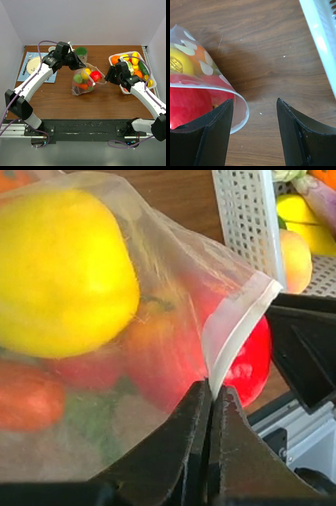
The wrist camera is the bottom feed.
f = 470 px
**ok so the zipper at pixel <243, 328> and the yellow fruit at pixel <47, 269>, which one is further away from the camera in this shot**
the yellow fruit

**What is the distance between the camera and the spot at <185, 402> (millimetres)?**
121 millimetres

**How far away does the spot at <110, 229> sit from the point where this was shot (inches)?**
8.6 inches

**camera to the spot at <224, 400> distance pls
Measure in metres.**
0.122 metres

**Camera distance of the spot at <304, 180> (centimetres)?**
50.9 centimetres

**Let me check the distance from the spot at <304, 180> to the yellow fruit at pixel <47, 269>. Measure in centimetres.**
39.1 centimetres

